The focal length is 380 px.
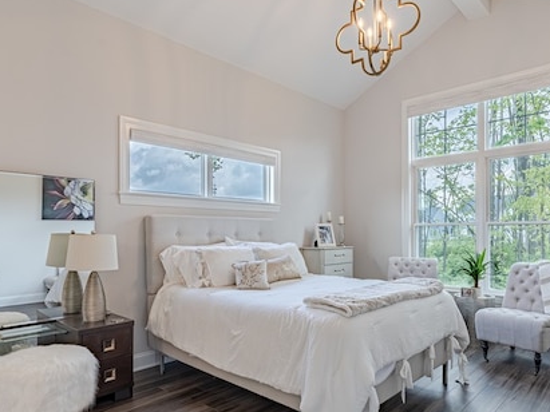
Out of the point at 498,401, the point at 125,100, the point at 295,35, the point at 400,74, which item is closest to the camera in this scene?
the point at 498,401

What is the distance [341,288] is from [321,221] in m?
2.41

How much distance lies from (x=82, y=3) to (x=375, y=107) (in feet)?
12.5

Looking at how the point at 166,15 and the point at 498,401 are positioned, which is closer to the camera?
the point at 498,401

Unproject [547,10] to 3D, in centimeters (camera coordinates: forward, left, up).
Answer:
(405, -295, 211)

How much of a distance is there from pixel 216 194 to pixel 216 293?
156 centimetres

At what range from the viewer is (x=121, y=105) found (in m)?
3.59

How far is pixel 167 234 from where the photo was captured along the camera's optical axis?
12.1ft

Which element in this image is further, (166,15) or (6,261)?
(166,15)

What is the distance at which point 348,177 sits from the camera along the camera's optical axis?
590cm

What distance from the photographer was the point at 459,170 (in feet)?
15.9

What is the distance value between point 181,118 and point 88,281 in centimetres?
182

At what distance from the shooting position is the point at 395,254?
208 inches

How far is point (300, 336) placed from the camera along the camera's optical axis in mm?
2210

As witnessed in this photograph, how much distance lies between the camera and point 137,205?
368 centimetres

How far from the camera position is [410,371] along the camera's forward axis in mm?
2424

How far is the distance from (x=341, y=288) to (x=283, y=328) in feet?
3.19

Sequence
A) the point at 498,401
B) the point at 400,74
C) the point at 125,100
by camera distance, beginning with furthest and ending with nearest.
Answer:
the point at 400,74 → the point at 125,100 → the point at 498,401

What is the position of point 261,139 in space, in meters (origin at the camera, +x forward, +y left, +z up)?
(4.74, 0.15, 0.79)

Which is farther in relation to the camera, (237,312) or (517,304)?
(517,304)

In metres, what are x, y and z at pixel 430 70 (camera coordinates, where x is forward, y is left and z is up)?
(5.05, -2.07, 1.79)

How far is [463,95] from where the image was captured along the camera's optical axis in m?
4.73

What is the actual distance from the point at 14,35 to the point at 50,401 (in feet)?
8.54
